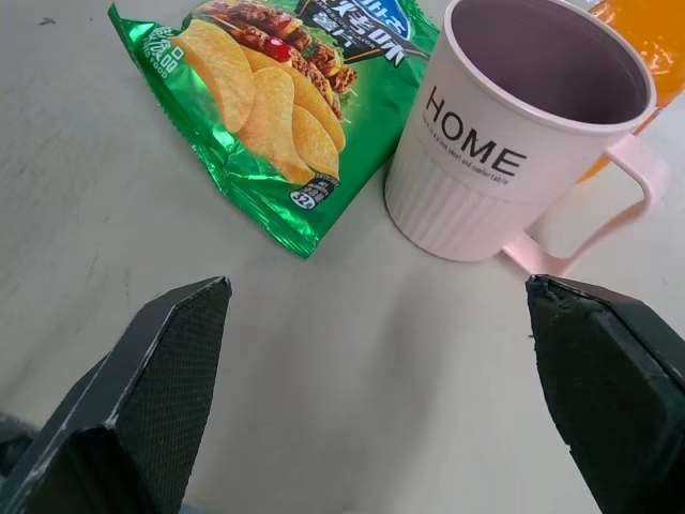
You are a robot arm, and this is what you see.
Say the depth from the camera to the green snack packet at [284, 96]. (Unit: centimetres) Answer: ~20 centimetres
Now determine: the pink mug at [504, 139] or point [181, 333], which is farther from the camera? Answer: The pink mug at [504, 139]
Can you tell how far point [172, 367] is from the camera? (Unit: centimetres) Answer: ~7 centimetres
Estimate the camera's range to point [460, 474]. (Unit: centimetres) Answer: ~16 centimetres
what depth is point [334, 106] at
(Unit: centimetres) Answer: ~21 centimetres
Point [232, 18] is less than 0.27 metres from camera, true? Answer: Yes
